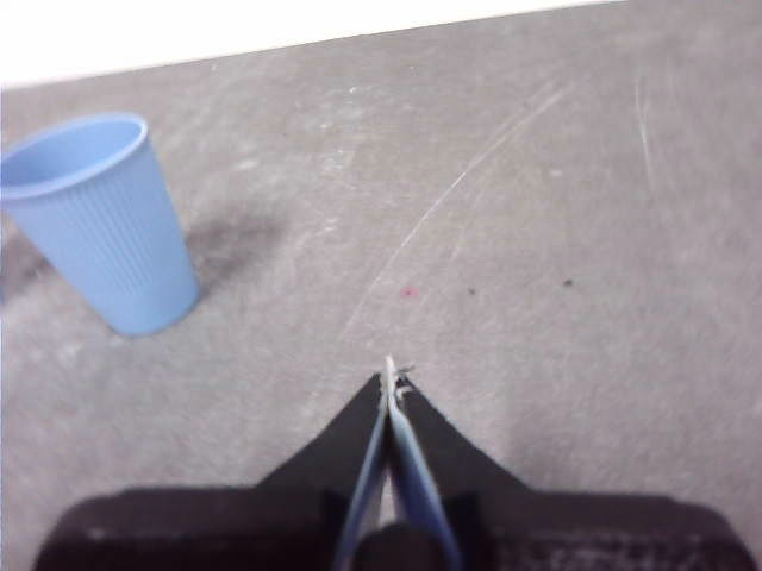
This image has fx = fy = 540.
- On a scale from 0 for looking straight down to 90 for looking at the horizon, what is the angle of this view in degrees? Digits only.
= 50
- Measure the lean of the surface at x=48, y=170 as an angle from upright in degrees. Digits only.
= 3
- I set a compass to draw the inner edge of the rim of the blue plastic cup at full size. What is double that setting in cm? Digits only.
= 8
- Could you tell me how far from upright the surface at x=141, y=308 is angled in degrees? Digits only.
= 2
